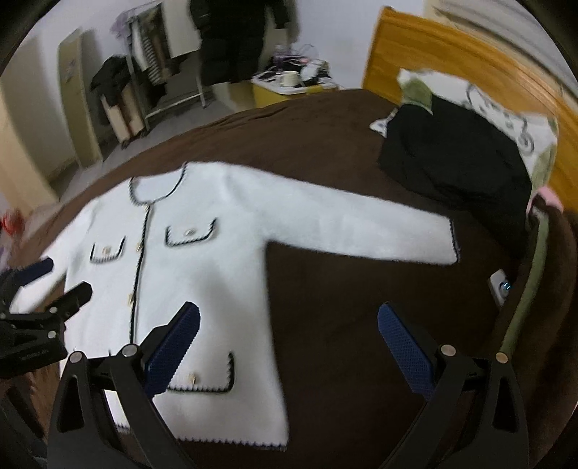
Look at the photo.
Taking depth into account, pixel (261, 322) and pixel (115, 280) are 31.7 centimeters apart.
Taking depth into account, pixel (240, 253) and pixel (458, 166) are 55.1 centimeters apart.
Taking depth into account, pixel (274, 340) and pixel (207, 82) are 155.2 centimeters apart.
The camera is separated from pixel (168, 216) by 43.5 centimeters.
